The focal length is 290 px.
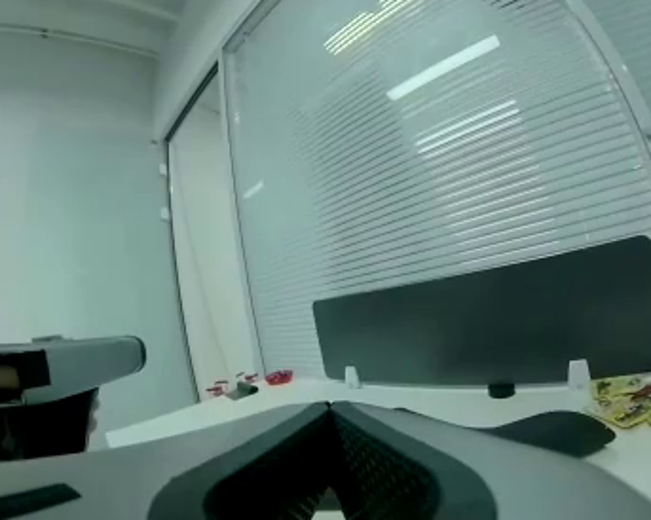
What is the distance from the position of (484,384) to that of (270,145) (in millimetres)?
1037

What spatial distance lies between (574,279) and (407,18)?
2.582 feet

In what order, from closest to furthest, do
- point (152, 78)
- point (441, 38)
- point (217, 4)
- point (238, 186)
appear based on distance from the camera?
point (441, 38) → point (238, 186) → point (217, 4) → point (152, 78)

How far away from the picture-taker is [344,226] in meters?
0.81

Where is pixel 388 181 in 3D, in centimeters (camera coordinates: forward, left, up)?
(71.4, -16.1, 20.4)

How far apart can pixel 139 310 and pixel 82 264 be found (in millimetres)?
461

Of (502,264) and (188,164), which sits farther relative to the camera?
(188,164)

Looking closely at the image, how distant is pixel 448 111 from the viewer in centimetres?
59.2

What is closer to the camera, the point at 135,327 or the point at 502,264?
the point at 502,264

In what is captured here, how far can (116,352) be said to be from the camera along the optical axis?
148 millimetres

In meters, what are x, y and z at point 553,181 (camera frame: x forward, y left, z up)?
(0.453, -0.440, 0.152)

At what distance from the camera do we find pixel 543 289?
445 mm

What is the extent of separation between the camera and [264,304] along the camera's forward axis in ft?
3.56

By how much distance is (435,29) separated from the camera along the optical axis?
0.59 meters

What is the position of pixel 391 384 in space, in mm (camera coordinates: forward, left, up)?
(681, -165, -315)

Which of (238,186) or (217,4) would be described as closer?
(238,186)

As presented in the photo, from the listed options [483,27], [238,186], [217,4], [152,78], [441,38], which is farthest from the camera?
[152,78]

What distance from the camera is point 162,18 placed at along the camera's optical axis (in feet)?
5.84

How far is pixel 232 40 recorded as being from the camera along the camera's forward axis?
4.184 ft

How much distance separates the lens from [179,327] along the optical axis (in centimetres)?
181.8

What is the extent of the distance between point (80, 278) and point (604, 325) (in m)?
2.28

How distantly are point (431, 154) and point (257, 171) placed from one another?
2.377 ft

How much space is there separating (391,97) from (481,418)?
772 millimetres
